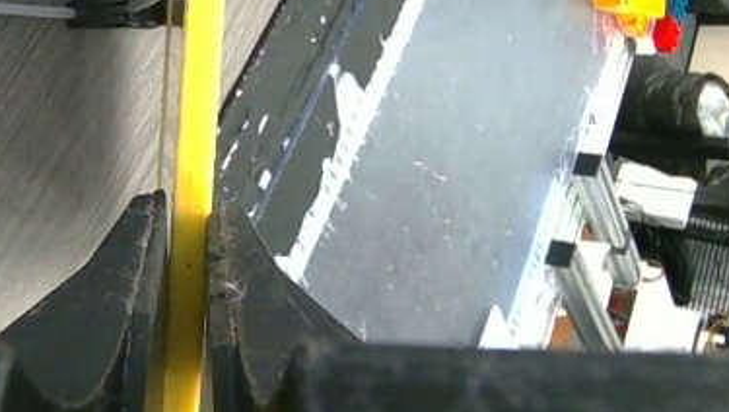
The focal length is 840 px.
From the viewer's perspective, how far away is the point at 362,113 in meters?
0.595

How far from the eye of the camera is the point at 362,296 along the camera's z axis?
0.627m

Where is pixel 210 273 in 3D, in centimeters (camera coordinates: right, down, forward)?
(-1.9, 0.8, 10.3)

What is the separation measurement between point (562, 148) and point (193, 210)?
2.825ft

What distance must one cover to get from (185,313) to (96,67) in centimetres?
32.0

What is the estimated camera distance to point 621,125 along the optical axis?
353.4cm

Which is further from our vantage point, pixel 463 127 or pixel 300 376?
pixel 463 127

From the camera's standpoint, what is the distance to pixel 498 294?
2.770 ft

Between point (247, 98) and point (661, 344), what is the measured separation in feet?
2.672

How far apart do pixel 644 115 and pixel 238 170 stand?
3169mm

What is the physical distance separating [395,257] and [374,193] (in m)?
0.065

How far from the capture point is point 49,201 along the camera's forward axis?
0.371m

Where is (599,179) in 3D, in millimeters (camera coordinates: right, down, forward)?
(251, -32, 990)

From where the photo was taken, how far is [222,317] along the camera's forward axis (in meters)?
0.091

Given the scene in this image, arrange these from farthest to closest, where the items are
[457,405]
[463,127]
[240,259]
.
1. [463,127]
2. [240,259]
3. [457,405]

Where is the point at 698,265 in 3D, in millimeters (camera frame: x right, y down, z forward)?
(1432, 243, 4091)

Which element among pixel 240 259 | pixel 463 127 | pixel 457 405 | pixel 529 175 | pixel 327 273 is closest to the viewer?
pixel 457 405

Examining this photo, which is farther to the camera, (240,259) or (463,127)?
(463,127)

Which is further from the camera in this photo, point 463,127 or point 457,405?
point 463,127

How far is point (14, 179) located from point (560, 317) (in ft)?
2.488

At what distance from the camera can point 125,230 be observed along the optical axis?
0.120 m

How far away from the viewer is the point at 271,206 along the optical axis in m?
0.519

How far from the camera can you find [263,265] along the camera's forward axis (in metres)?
0.109
